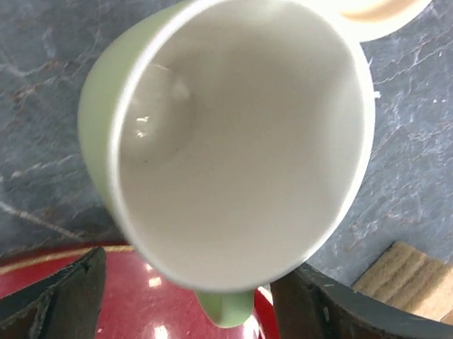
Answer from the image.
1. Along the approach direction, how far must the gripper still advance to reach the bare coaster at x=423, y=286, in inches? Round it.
About 2 inches.
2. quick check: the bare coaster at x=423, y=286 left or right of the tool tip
Right.
